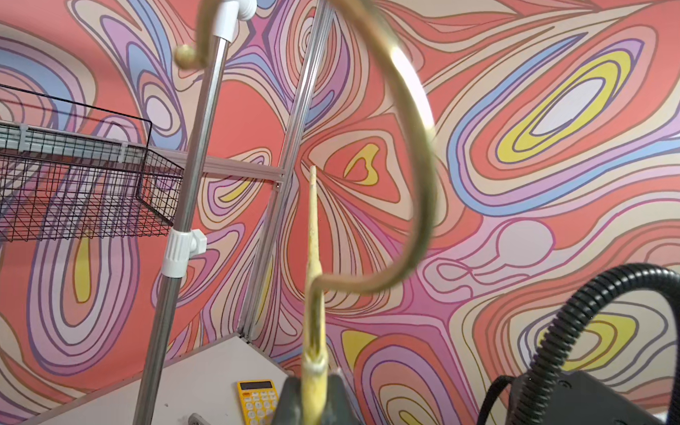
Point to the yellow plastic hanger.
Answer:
[313,322]

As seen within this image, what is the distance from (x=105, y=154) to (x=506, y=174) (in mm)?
712

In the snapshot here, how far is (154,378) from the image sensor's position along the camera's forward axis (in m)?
0.394

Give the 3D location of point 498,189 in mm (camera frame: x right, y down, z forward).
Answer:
(302, -42, 691)

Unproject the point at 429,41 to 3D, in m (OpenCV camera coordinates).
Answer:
(0.189, -0.346, 0.750)

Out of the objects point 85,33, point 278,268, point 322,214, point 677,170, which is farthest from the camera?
point 278,268

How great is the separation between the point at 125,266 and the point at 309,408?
69.8cm

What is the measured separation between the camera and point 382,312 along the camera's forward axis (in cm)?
80.8

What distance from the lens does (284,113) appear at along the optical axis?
88.6 centimetres

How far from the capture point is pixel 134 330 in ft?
2.259

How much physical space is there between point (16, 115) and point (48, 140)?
0.058 meters

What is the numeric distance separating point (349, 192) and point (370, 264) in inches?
6.78

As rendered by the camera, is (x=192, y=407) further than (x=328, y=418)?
Yes

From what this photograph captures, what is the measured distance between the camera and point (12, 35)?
40.1 centimetres

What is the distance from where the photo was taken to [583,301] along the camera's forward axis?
0.142 metres

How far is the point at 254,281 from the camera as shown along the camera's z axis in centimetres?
97.9

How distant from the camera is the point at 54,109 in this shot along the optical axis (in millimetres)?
462

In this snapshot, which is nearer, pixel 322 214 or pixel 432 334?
pixel 432 334
